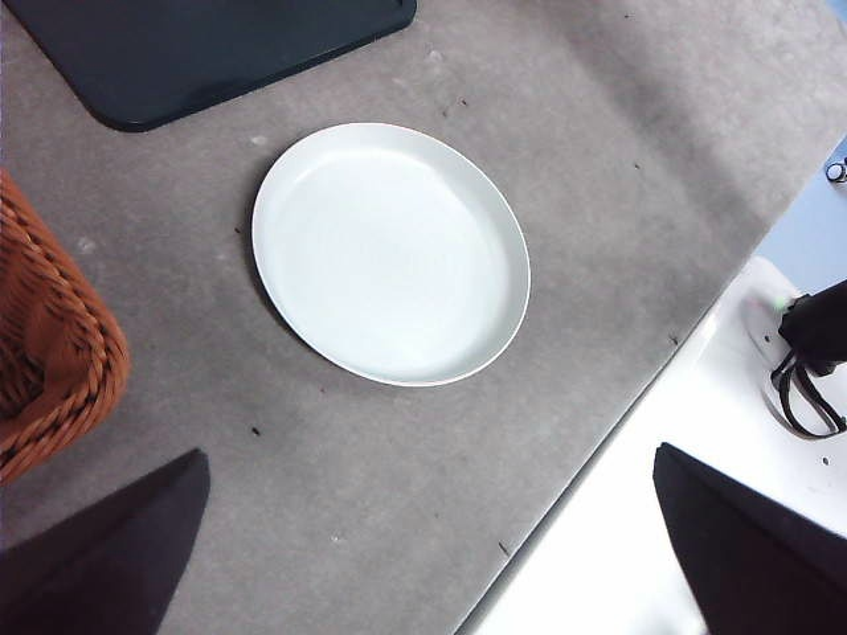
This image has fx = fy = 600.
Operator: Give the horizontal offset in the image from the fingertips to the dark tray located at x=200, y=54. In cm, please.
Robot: Left: 15.3cm
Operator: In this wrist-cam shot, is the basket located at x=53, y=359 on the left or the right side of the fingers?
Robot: Left
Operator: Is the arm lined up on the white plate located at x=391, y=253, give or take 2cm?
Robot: Nope
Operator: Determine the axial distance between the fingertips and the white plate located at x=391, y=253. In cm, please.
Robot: 28.4cm
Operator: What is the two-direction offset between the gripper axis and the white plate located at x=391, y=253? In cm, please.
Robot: Left: 2.9cm, down: 2.8cm
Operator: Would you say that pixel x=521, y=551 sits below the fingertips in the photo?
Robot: Yep
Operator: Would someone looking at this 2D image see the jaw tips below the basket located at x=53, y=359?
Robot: Yep
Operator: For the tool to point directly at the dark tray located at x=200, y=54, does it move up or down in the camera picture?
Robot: Up
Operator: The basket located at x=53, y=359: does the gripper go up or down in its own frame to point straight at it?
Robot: Down
